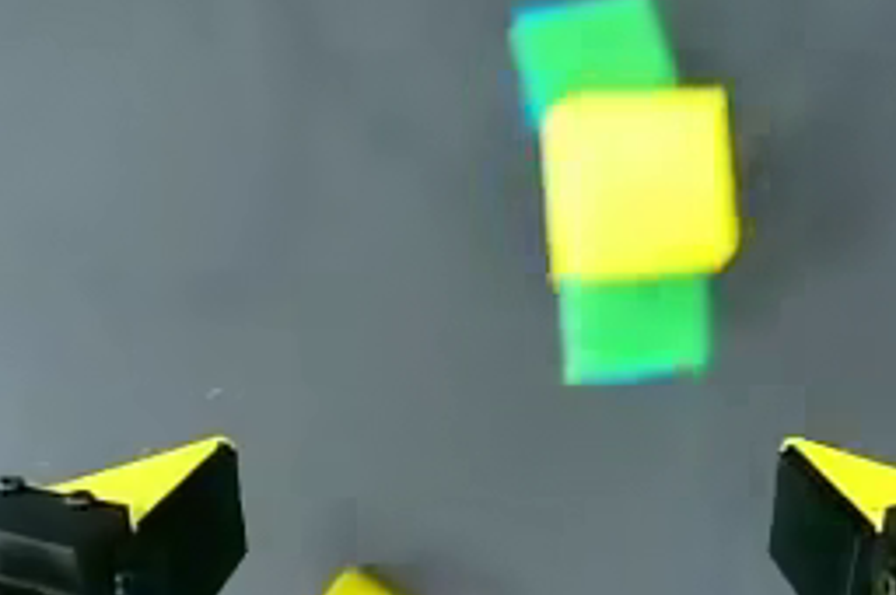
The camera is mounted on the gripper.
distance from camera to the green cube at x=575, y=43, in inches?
6.2 inches or so.
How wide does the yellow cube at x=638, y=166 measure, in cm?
Somewhere near 3.2 centimeters.
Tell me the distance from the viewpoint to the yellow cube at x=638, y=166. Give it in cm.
Depth: 12.6 centimeters.
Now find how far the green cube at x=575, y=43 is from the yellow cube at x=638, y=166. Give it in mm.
Roughly 44 millimeters in a straight line.
